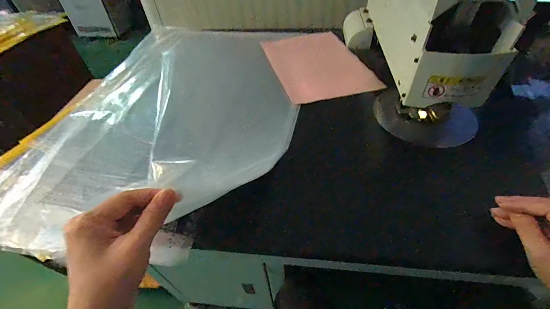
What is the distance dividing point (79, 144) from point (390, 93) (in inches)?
23.61

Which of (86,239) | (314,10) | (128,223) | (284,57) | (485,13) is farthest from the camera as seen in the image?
(314,10)

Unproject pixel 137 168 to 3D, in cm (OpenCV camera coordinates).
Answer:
(-22.8, 2.4, 42.9)

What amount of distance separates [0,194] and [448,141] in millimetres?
786

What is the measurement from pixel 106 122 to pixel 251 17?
634 mm

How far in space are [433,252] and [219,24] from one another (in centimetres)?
96.3

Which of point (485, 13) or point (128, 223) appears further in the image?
point (485, 13)

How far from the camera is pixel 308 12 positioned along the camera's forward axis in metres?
0.882

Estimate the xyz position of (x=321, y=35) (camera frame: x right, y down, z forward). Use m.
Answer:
(0.134, -0.344, 0.747)

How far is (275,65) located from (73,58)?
1.671 meters

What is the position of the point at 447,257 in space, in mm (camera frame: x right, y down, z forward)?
(235, 141, 352)

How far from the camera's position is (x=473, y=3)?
36.0cm

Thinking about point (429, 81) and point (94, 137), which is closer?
point (429, 81)

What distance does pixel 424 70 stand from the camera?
377mm

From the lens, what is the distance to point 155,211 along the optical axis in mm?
230

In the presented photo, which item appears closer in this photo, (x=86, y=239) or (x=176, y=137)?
(x=86, y=239)

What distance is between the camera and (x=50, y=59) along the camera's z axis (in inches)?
58.71

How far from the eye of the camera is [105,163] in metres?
0.444

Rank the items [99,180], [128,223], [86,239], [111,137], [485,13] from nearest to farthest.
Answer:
[86,239]
[128,223]
[485,13]
[99,180]
[111,137]

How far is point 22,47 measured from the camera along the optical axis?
1.373m

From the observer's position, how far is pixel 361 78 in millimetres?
562

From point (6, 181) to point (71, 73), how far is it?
1.540m

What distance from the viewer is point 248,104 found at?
0.545m
